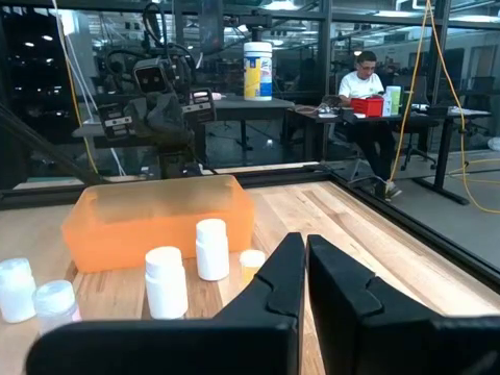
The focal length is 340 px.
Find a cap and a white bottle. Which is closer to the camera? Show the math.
Cap: at (54, 298), depth ~ 30.0 cm
White bottle: at (15, 286), depth ~ 34.3 cm
Comparison: 30.0 < 34.3
Closer: cap
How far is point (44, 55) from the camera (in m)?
3.15
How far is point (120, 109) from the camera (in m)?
0.53
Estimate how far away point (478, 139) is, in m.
4.50
